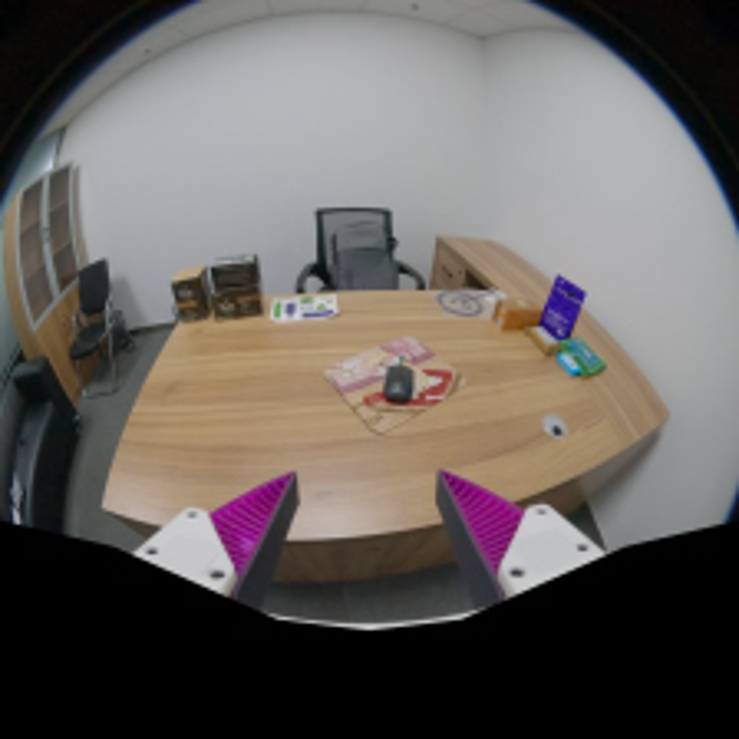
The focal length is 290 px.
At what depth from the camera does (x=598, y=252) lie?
2.912ft

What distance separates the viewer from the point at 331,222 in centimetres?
140.7

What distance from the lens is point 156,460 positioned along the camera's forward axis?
41.4cm

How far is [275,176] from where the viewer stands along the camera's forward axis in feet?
4.74

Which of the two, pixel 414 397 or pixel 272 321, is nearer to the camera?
pixel 414 397

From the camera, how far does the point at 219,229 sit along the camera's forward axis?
62.58 inches

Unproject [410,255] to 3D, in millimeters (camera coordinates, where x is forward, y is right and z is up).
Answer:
(1952, 292, 806)

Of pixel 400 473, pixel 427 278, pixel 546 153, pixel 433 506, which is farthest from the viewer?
pixel 427 278

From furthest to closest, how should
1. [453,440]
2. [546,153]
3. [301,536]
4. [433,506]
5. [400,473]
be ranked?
[546,153], [453,440], [400,473], [433,506], [301,536]

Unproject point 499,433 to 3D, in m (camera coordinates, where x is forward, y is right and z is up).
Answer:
(0.524, 0.258, -0.131)

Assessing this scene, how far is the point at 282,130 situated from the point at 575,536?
2.00 meters

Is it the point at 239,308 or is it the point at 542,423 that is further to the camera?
the point at 239,308

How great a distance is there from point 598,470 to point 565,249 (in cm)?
112.3

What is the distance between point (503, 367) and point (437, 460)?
0.34 metres

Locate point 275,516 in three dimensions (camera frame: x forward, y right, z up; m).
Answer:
(0.110, -0.042, -0.065)

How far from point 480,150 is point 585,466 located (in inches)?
78.90

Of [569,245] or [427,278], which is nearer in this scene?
[569,245]

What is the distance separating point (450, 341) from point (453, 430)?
0.967 feet

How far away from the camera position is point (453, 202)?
5.624 ft

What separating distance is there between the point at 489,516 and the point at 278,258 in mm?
2027

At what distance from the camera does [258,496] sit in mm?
122

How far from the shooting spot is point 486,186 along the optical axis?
163.6 centimetres

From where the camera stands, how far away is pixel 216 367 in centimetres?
61.8
